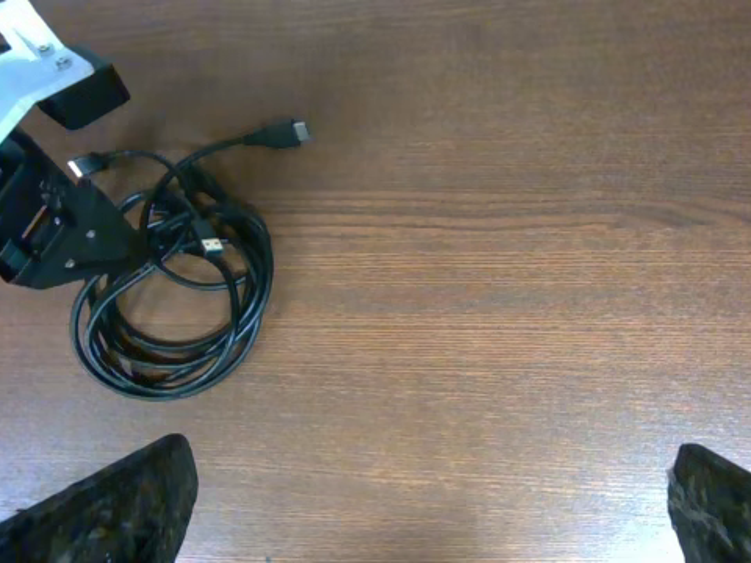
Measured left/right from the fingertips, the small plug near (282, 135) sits 12.2 cm to the left.
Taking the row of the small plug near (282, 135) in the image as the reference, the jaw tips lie below it.
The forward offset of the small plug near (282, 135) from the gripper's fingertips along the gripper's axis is 33.0 cm.
